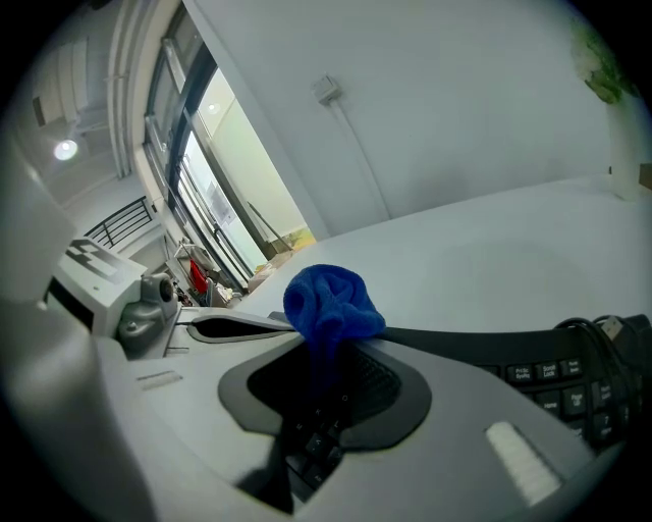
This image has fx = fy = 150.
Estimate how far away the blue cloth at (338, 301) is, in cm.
10.2
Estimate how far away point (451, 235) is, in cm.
23.3
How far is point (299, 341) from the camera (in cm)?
8.6
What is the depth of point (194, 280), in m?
2.159
